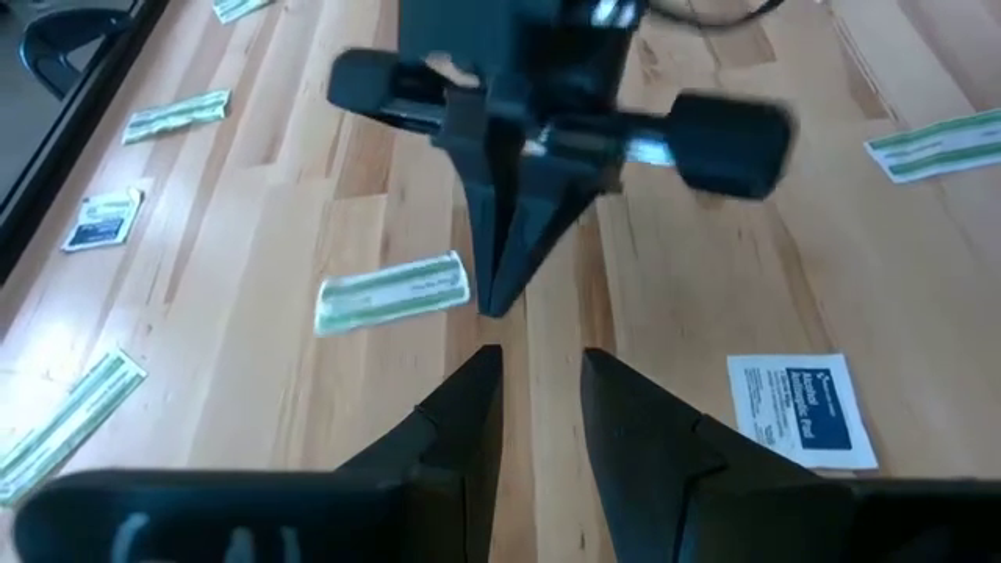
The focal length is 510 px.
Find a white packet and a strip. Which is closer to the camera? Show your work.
White packet: pixel (801, 410), depth ≈ 22.3 cm
Strip: pixel (391, 293), depth ≈ 29.4 cm
Depths: 22.3 < 29.4
Closer: white packet
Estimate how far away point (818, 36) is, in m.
0.348
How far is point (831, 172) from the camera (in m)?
0.288
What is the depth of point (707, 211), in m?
0.287
